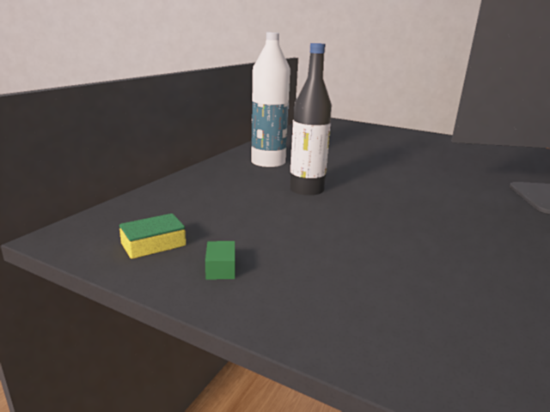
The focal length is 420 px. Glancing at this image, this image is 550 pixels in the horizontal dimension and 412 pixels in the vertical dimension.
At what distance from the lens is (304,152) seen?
2.840 feet

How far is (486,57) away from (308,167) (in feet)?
1.327

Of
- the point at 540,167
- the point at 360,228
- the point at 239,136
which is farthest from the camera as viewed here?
the point at 239,136

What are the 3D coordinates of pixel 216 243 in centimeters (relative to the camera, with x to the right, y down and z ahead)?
(-8.7, 5.6, 63.5)

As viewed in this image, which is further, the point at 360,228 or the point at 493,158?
the point at 493,158

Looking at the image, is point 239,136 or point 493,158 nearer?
point 493,158

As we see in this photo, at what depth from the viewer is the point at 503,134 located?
0.878m

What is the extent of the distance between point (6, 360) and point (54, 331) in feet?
0.336

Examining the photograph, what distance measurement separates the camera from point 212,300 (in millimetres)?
555

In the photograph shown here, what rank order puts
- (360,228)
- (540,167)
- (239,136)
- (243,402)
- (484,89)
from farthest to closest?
(243,402) > (239,136) > (540,167) > (484,89) > (360,228)

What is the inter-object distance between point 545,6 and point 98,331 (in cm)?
116.0

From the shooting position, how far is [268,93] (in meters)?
0.994

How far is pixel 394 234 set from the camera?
750mm

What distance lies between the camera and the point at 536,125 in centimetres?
86.6

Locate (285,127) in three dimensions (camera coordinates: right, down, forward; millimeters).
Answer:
(27, -195, 1052)

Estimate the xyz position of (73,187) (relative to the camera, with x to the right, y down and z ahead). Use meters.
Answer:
(-0.409, -0.037, 0.859)

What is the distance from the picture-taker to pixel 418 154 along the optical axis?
1214mm

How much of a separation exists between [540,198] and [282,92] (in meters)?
0.614

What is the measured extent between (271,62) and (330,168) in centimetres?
29.6

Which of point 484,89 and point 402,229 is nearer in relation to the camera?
point 402,229

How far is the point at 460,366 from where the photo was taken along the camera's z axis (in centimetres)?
46.5

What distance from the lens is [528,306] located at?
571mm

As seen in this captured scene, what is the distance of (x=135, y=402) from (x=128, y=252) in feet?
2.489
